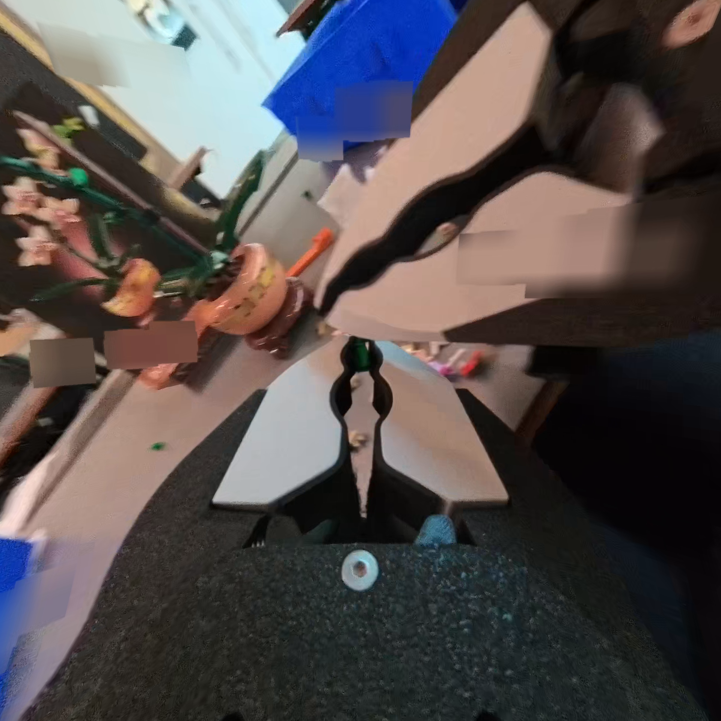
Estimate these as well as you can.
Which lies at the greater depth: the point at column 341, row 388 or the point at column 262, row 682?
Answer: The point at column 341, row 388
Find the depth of the point at column 448, row 309. (Unit: centimetres)
Answer: 7.7 cm
Could you estimate how much farther the point at column 2, row 457 is from the camera than the point at column 302, row 209, in centimetres?
Answer: 93.1 cm
i need the depth for the point at column 240, row 397
(Unit: centimetres)
Answer: 29.5 cm
How far does the point at column 317, row 287 lie from the point of view of this shot, in centimetres?
Answer: 30.6 cm
Please give distance of the point at column 448, row 309 from the point at column 240, row 397. (Unit: centimetres)
Answer: 26.3 cm
